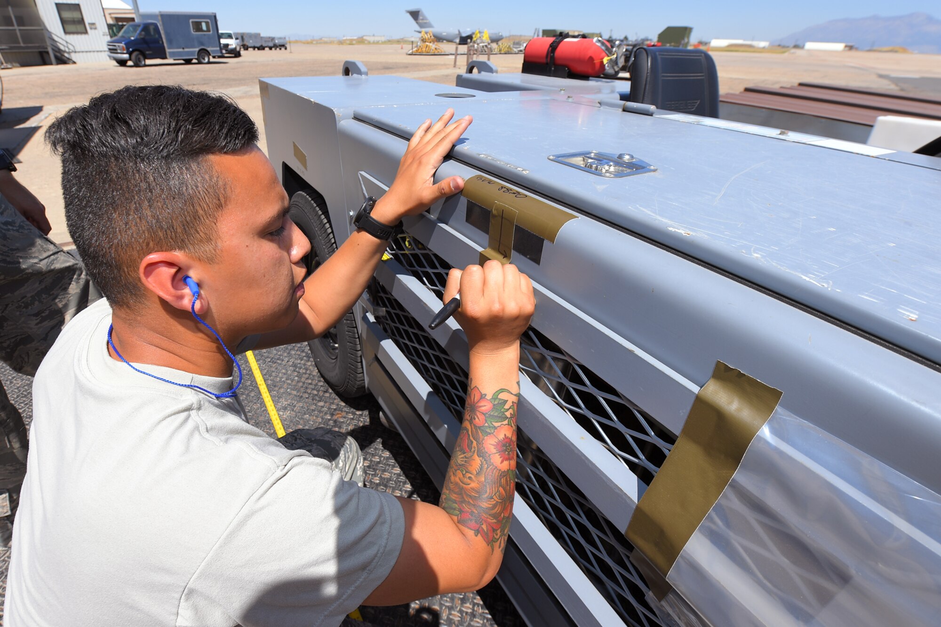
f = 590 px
(1) How far off is the black seat cushion from whoever took this picture?
Solution: 2.69 m
